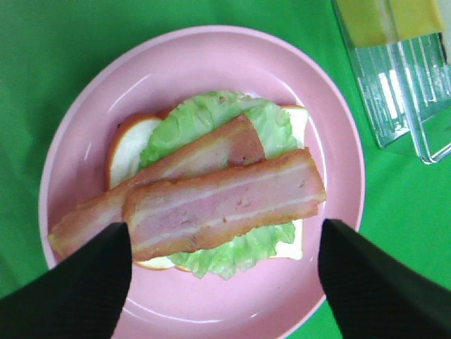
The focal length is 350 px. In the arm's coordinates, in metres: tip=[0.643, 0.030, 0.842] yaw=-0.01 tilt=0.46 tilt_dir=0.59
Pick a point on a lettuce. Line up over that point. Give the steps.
Lettuce: at (204, 112)
Where the gripper would land: (167, 196)
Gap right in the image ≈ 0.024 m
Gap up in the image ≈ 0.046 m
Image right, in the arm's axes = (cos(yaw), sin(yaw)) = (cos(-0.01), sin(-0.01)) = (1.000, -0.010)
Image up, in the arm's axes = (-sin(yaw), cos(yaw)) = (0.010, 1.000)
Move = gap right * image right + gap up * image up = 0.024 * (1.000, -0.010) + 0.046 * (0.010, 1.000) = (0.024, 0.046) m
Target = tip + move = (0.643, 0.030) + (0.024, 0.046) = (0.667, 0.076) m
Length of the move = sqrt(0.024^2 + 0.046^2) = 0.052 m
Lined up before the move (within 0.02 m)? 0.052 >= 0.02, so no
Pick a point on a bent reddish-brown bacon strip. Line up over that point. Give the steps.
Bent reddish-brown bacon strip: at (192, 215)
Where the gripper would land: (167, 196)
Gap right in the image ≈ 0.014 m
Gap up in the image ≈ -0.012 m
Image right, in the arm's axes = (cos(yaw), sin(yaw)) = (cos(-0.01), sin(-0.01)) = (1.000, -0.010)
Image up, in the arm's axes = (-sin(yaw), cos(yaw)) = (0.010, 1.000)
Move = gap right * image right + gap up * image up = 0.014 * (1.000, -0.010) + (-0.012) * (0.010, 1.000) = (0.014, -0.012) m
Target = tip + move = (0.643, 0.030) + (0.014, -0.012) = (0.657, 0.018) m
Length of the move = sqrt(0.014^2 + (-0.012)^2) = 0.018 m
Lined up before the move (within 0.02 m)? 0.018 < 0.02, so yes
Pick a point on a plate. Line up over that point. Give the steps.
Plate: at (268, 300)
Where the gripper would land: (167, 196)
Gap right in the image ≈ 0.081 m
Gap up in the image ≈ -0.087 m
Image right, in the arm's axes = (cos(yaw), sin(yaw)) = (cos(-0.01), sin(-0.01)) = (1.000, -0.010)
Image up, in the arm's axes = (-sin(yaw), cos(yaw)) = (0.010, 1.000)
Move = gap right * image right + gap up * image up = 0.081 * (1.000, -0.010) + (-0.087) * (0.010, 1.000) = (0.080, -0.088) m
Target = tip + move = (0.643, 0.030) + (0.080, -0.088) = (0.723, -0.058) m
Length of the move = sqrt(0.080^2 + (-0.088)^2) = 0.119 m
Lined up before the move (within 0.02 m)? 0.119 >= 0.02, so no
